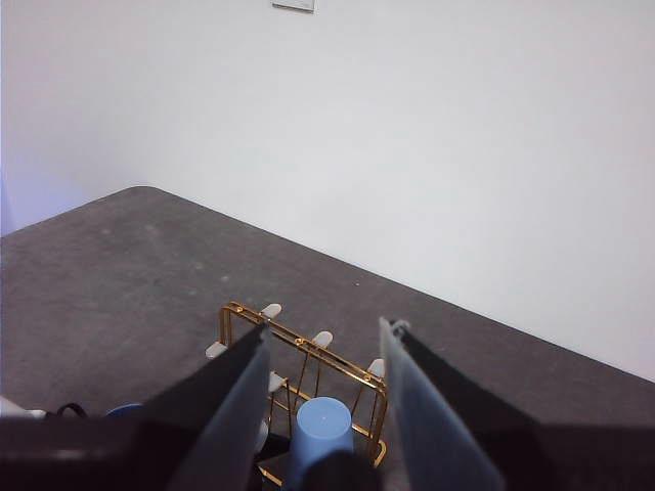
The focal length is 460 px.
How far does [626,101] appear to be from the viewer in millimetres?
631

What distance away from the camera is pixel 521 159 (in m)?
0.725

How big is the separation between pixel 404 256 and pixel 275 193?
0.300 m

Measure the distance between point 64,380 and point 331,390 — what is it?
0.370 metres

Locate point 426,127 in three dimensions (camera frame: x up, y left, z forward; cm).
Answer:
(19.5, -15.1, 76.9)

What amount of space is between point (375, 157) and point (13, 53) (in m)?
0.912

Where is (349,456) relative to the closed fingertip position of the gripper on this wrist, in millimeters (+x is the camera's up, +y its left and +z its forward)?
(-33, -3, 13)

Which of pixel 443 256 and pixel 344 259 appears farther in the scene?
pixel 344 259

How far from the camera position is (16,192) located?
1345 millimetres

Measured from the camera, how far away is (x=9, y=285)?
0.776m

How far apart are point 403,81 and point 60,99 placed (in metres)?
0.833

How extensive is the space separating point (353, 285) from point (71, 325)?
0.486m

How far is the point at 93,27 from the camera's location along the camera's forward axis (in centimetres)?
95.6

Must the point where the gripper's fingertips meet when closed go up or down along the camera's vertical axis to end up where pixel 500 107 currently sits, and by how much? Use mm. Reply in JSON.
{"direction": "up", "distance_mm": 237}

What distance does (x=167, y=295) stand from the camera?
2.660 ft

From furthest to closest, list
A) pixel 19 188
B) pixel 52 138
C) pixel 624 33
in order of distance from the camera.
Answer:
pixel 19 188
pixel 52 138
pixel 624 33

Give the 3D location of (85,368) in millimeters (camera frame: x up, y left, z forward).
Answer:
(-177, 354, 657)

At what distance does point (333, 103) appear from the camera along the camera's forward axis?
2.696 ft

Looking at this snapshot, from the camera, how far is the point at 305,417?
1.547ft

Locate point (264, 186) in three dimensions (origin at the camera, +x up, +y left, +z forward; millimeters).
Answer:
(122, 150, 973)

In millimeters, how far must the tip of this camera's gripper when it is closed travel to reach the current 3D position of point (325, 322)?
692

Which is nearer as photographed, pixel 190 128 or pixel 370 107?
pixel 370 107

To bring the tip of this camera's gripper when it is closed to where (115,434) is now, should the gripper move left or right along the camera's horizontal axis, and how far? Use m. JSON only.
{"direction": "left", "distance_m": 0.027}

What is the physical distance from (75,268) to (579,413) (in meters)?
0.877

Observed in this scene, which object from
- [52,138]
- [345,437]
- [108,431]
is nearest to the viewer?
[108,431]

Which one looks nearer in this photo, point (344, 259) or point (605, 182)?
point (605, 182)

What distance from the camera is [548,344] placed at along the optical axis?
0.838 metres
